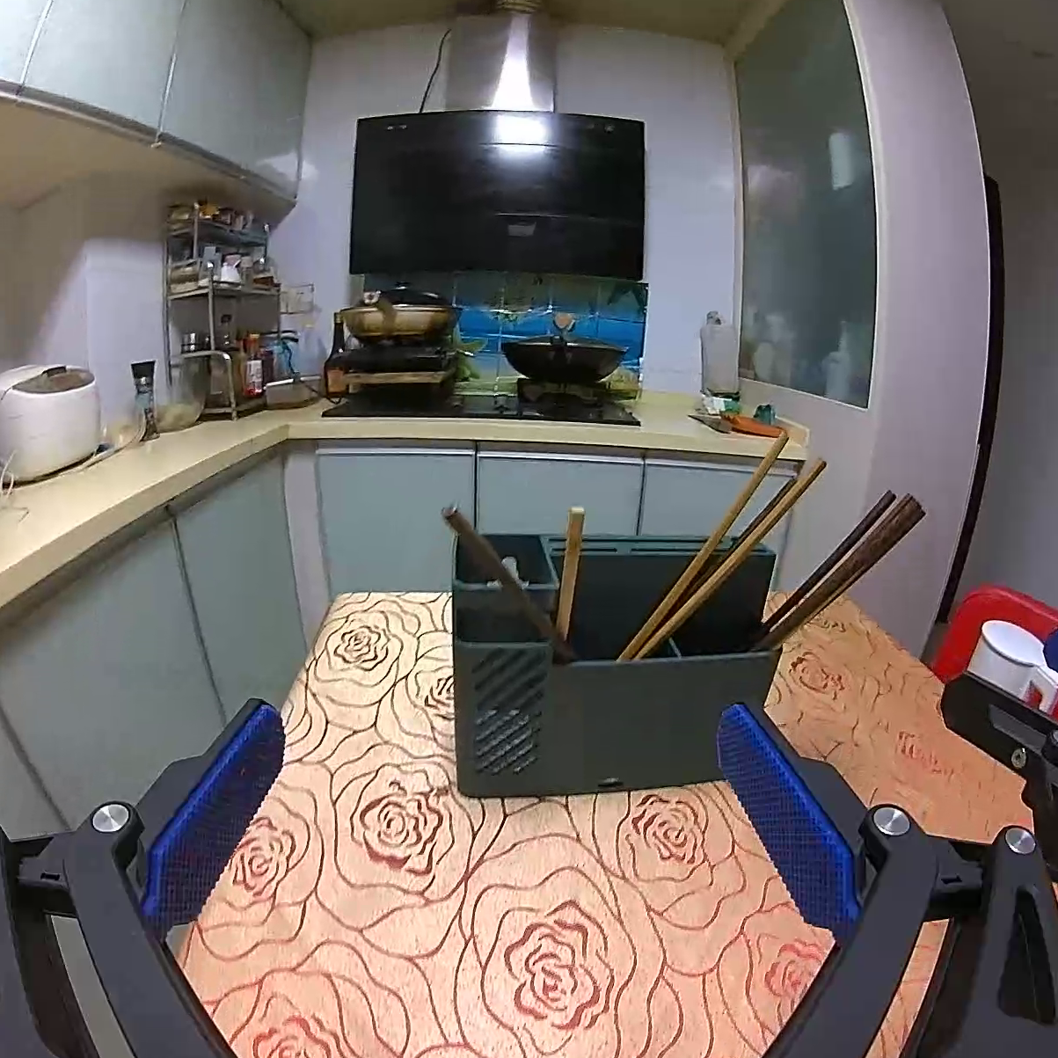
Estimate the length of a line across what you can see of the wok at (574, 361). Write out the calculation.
Actual size ≈ 28.6 cm
Edges: (502, 349), (615, 368)
Size in the image = √((615 - 502)² + (368 - 349)²) = 115 px
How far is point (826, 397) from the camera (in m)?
1.003
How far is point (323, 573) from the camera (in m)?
1.282
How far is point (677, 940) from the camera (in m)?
0.235
